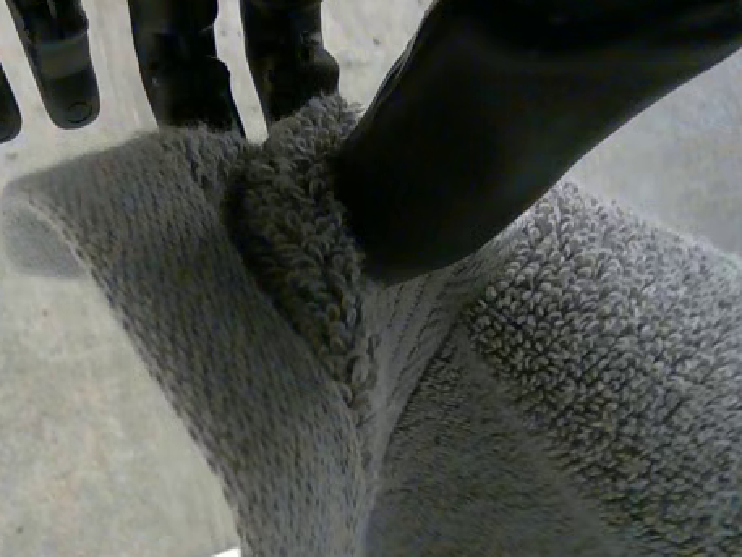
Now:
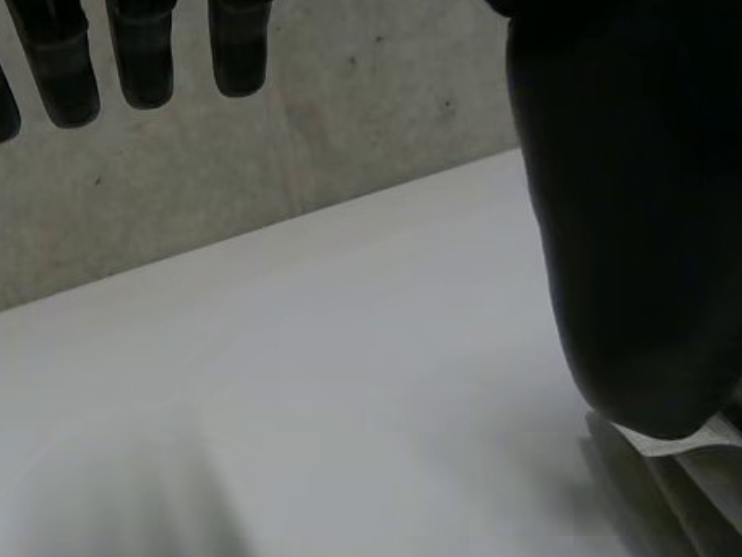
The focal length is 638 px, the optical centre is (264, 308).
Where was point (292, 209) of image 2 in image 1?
[216, 545]
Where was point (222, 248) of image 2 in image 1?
out of view
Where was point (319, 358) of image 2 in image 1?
out of view
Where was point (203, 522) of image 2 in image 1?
out of view
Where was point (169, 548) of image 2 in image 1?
out of view
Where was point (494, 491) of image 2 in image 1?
out of view
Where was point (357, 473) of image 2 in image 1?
out of view
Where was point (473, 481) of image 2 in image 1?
out of view
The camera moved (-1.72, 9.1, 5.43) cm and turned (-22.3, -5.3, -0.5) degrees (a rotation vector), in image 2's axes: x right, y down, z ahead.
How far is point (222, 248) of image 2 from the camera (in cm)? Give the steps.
Match in image 1: out of view, so can't triangulate
Depth ≈ 70.1 cm
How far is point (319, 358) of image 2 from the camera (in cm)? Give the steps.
Match in image 1: out of view, so can't triangulate
Depth ≈ 42.9 cm
